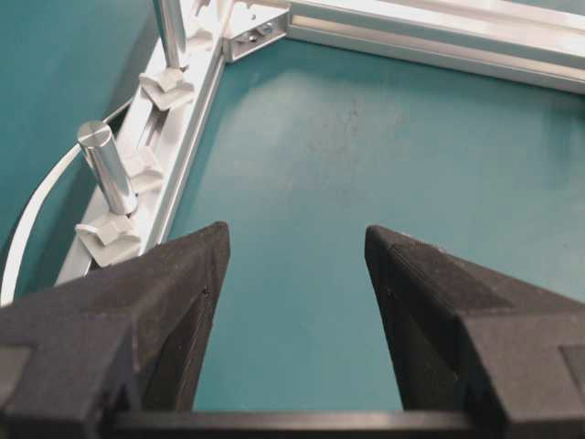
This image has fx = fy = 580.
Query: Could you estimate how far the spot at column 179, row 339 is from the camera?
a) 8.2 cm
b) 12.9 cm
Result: b
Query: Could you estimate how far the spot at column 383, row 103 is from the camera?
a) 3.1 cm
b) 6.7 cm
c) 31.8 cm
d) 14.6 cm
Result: c
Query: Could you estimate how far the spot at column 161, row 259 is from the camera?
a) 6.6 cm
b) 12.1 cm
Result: b
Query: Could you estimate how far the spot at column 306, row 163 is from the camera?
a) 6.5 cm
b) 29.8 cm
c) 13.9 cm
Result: b
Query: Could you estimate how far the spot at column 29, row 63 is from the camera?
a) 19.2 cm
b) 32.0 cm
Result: b
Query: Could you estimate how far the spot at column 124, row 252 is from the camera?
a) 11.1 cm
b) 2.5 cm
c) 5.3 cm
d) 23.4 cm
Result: d
